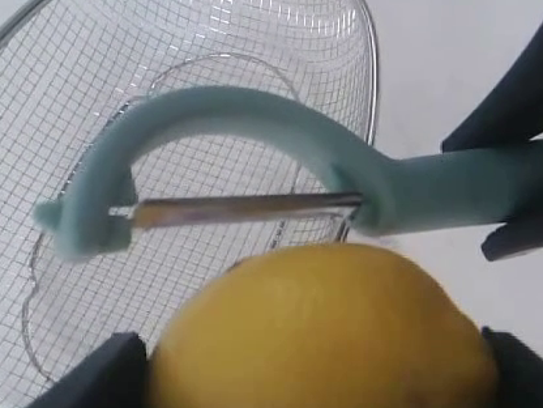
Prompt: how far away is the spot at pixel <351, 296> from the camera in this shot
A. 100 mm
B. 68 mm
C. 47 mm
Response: A.

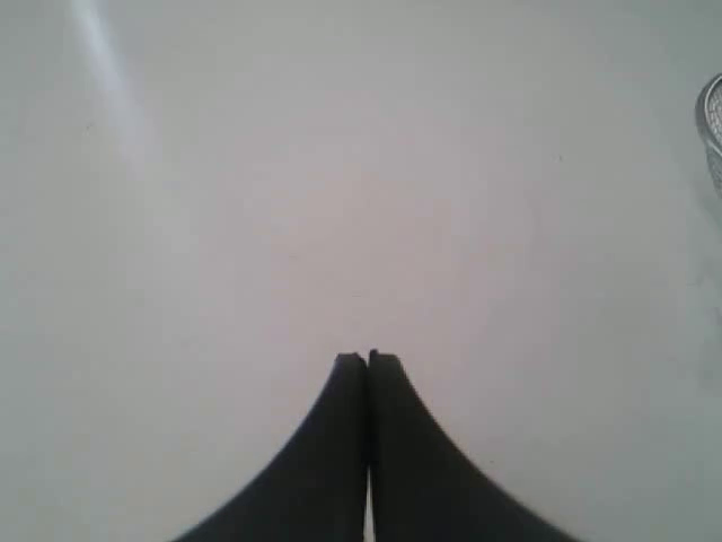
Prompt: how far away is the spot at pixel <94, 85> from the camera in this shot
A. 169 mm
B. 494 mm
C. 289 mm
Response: B.

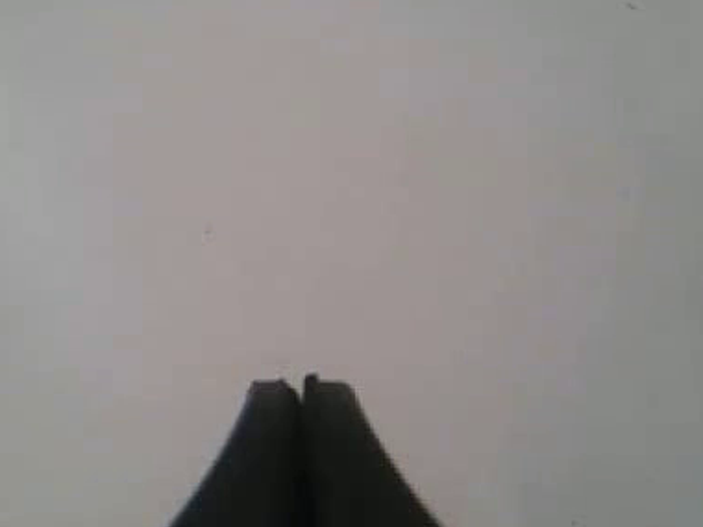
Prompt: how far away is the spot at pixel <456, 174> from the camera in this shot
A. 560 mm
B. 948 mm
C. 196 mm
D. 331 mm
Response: D.

